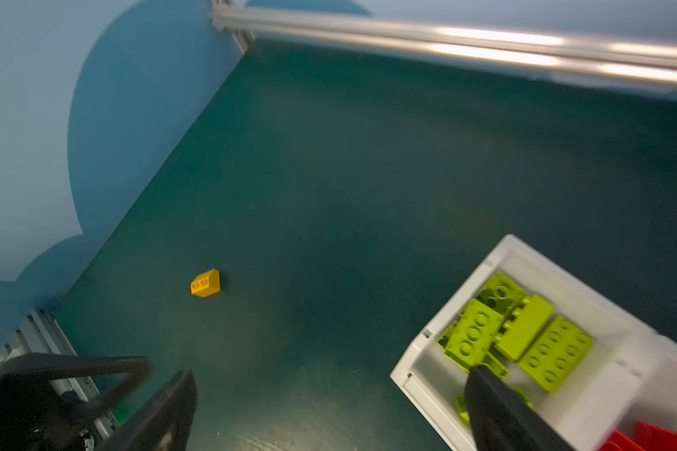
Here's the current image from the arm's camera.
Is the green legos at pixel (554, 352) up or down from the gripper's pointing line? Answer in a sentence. In the end effector's frame, the vertical direction toward the green legos at pixel (554, 352) is down.
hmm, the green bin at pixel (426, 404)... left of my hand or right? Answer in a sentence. In this image, the green bin at pixel (426, 404) sits on the gripper's right.
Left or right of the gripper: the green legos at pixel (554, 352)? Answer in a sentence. The lateral correction needed for the green legos at pixel (554, 352) is to the right.
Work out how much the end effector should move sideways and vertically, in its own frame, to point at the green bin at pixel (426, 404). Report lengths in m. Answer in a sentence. The alignment correction needed for the green bin at pixel (426, 404) in the gripper's frame is 0.109 metres right and 0.198 metres down.
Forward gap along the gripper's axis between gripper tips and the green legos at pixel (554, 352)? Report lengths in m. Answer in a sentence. Along where the gripper points, the separation between its tips and the green legos at pixel (554, 352) is 0.136 metres.
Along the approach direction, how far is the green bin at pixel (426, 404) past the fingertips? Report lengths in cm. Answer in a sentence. To be level with the green bin at pixel (426, 404), the gripper must still advance 11.9 centimetres.
